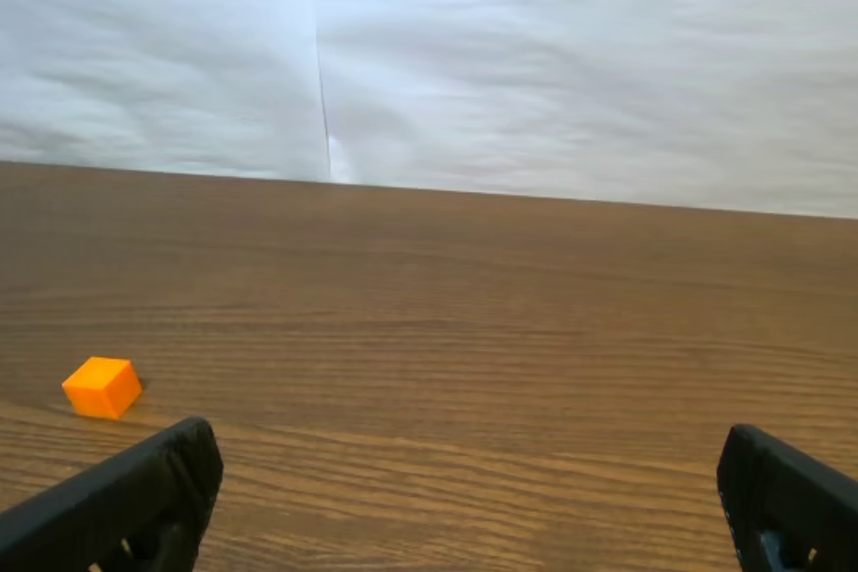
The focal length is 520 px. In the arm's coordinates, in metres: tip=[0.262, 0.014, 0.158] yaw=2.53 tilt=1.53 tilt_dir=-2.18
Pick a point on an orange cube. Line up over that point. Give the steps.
Orange cube: pixel (102, 386)
Spot straight below the gripper: below the image
Gap right in the image ≈ -0.217 m
Gap up in the image ≈ 0.162 m
Image right, in the arm's axes = (cos(yaw), sin(yaw)) = (cos(2.53), sin(2.53)) = (-0.819, 0.574)
Image up, in the arm's axes = (-sin(yaw), cos(yaw)) = (-0.574, -0.819)
Move = gap right × image right + gap up × image up = -0.217 × (-0.819, 0.574) + 0.162 × (-0.574, -0.819) = (0.085, -0.257) m
Goal = tip + move = (0.262, 0.014) + (0.085, -0.257) = (0.347, -0.243) m
Distance to move = √(0.085² + (-0.257)²) = 0.271 m
Lined up already (within 0.02 m)? 0.271 ≥ 0.02, so no
